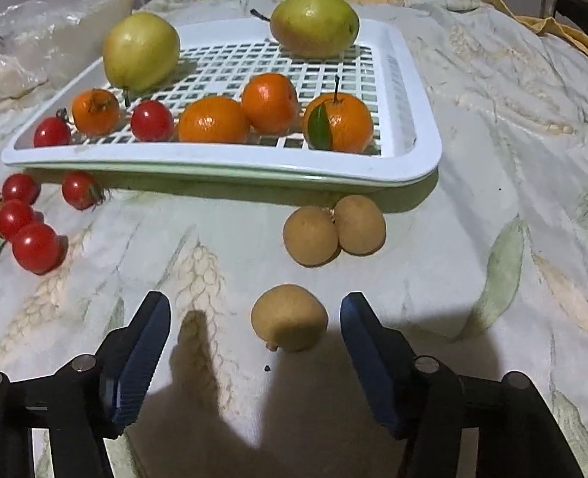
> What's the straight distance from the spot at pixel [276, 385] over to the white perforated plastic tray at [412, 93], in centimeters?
18 centimeters
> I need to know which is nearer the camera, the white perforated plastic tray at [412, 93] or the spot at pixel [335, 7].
The white perforated plastic tray at [412, 93] is closer to the camera.
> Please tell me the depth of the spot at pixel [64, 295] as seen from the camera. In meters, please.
About 0.14 meters.
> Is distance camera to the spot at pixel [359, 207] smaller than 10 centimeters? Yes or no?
no
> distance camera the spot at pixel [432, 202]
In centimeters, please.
Around 17 centimeters.
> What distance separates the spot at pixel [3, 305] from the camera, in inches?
Depth: 5 inches.
